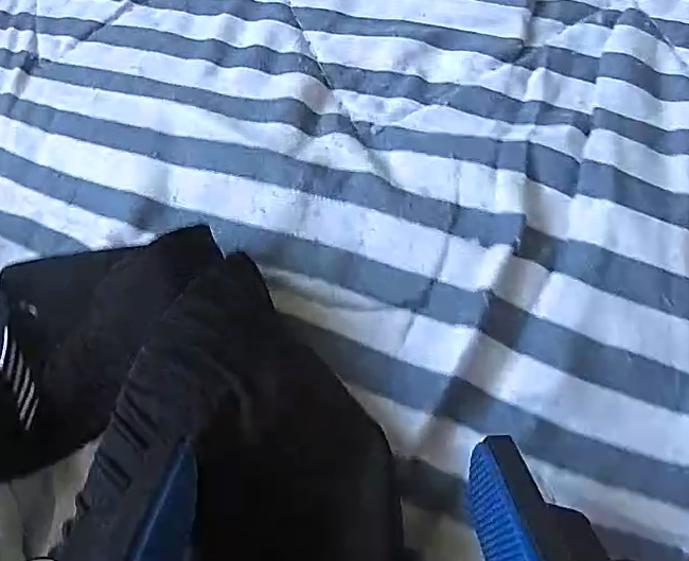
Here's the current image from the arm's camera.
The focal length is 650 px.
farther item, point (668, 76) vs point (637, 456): point (668, 76)
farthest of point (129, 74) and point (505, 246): point (129, 74)
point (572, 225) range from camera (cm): 17.1
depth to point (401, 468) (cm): 15.3
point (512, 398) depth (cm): 15.5
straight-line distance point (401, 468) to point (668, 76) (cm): 14.7
